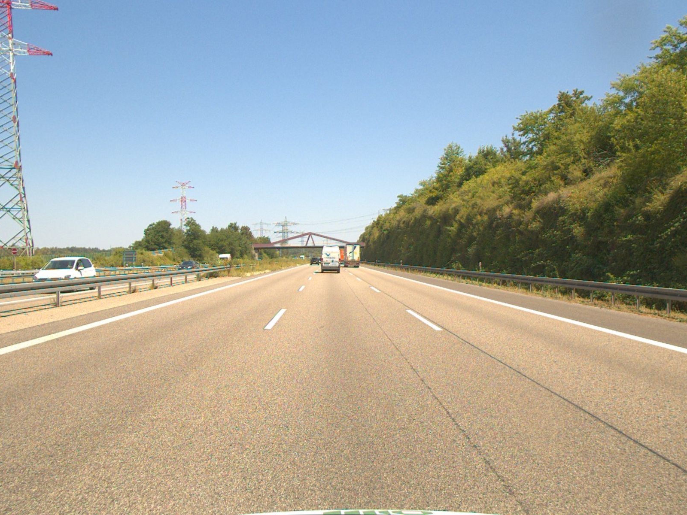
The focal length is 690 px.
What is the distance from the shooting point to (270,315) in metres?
18.9

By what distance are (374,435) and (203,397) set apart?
236 cm

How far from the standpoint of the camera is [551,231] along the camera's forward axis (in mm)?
40231

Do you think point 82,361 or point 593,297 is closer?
point 82,361

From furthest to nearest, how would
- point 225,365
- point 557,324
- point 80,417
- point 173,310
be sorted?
point 173,310
point 557,324
point 225,365
point 80,417

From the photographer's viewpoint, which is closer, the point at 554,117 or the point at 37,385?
the point at 37,385

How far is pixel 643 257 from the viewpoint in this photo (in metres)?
27.5

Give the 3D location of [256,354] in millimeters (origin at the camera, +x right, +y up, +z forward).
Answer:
(-1391, -1488, 11140)

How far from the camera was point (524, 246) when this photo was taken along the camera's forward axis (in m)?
44.2

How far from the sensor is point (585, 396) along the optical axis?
7.85 metres

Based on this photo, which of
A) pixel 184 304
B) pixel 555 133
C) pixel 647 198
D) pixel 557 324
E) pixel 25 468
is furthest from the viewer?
pixel 555 133

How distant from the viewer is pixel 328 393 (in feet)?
25.7

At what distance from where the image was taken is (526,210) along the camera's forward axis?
4684 centimetres

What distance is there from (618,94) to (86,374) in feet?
135

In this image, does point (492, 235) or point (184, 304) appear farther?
point (492, 235)

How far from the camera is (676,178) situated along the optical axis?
27.2 metres

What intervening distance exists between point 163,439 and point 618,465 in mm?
3667

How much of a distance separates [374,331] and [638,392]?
23.4 feet

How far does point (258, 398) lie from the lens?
7.59m

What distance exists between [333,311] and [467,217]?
155ft

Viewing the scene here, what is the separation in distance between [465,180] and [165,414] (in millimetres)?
75331

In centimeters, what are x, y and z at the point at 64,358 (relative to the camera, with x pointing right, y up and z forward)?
(-415, -144, 1030)

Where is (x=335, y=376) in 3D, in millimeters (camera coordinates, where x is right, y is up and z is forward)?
(-109, -1486, 9091)
